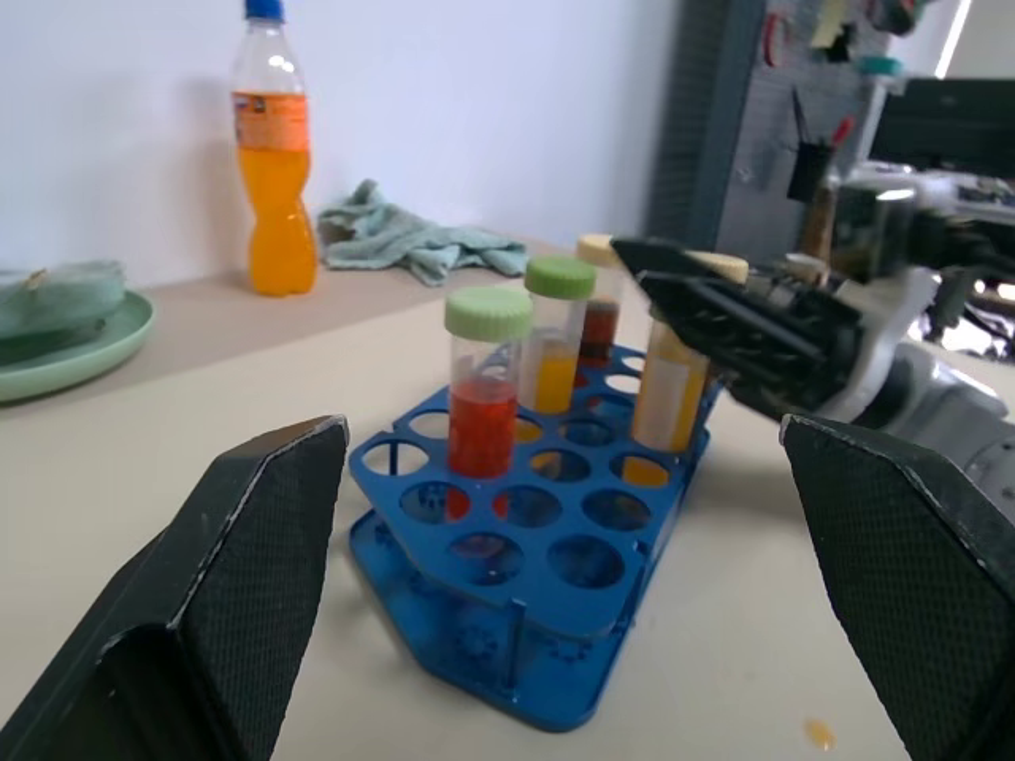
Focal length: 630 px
Operator: Tell me the distance from the camera to the green cap located at <487, 316>. [metres]
Robot: About 0.224 meters.
Operator: With the gripper opened to 0.02 meters, will the green cap located at <487, 316> fit between the fingers? Yes or no?
Robot: No.
